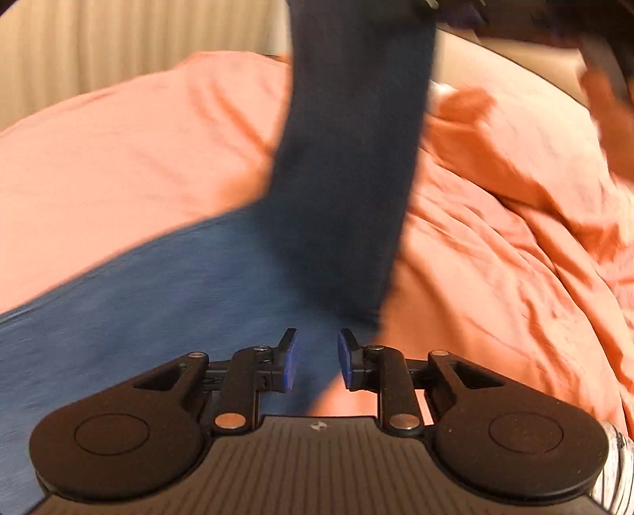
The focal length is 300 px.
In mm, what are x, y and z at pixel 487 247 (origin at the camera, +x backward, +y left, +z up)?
(-342, -221, 24)

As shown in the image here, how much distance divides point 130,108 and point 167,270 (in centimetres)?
48.9

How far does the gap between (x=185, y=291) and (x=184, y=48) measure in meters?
1.662

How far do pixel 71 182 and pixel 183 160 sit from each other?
185mm

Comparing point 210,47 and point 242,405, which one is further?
point 210,47

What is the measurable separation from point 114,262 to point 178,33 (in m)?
1.593

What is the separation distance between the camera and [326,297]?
26.9 cm

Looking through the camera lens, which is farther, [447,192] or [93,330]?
[447,192]

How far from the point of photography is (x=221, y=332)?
0.234m

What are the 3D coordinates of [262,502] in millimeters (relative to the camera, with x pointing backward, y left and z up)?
(-39, 10, -41)

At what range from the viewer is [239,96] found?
523 mm

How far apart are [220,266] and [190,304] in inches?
1.95

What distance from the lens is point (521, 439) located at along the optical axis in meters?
0.046

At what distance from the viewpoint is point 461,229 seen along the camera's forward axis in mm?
374

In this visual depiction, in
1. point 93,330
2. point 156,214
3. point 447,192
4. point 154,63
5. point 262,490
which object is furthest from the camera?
point 154,63

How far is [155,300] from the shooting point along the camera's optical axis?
23.6 centimetres

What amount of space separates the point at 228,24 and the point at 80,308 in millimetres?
1870

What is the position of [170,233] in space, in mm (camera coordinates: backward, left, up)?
(-288, 156, 35)

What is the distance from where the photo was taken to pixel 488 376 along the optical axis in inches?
3.03

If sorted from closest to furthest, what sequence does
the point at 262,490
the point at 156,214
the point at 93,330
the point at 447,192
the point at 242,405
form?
the point at 262,490 → the point at 242,405 → the point at 93,330 → the point at 156,214 → the point at 447,192

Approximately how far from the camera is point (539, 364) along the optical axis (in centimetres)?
23.2

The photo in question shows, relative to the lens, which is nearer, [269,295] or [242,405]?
[242,405]

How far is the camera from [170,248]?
0.275 metres
